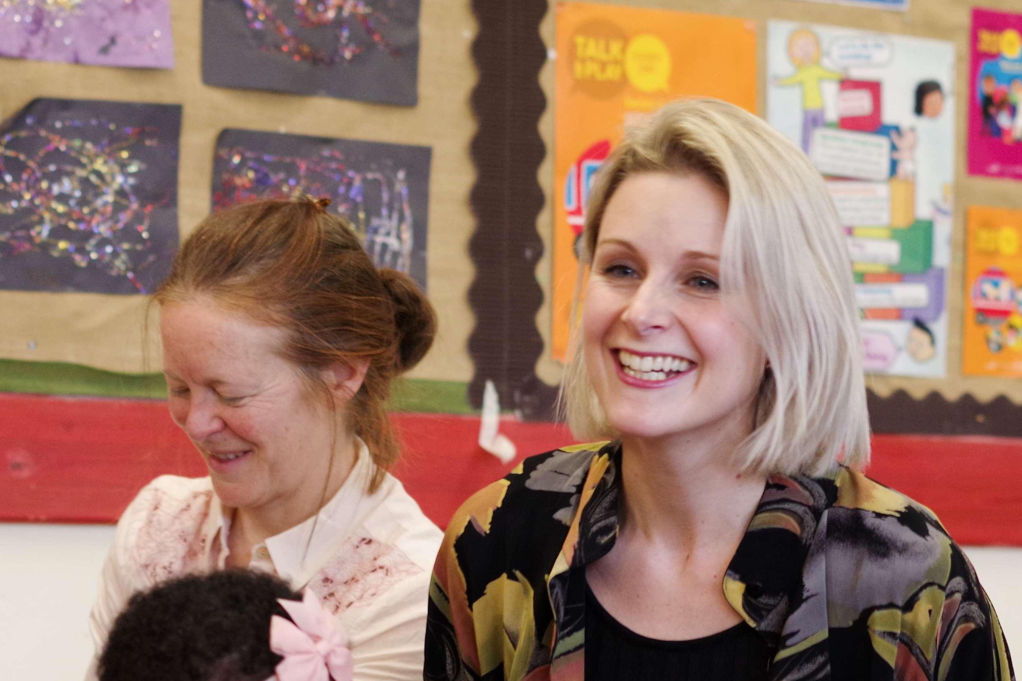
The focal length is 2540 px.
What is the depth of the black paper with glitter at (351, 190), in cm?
361.1
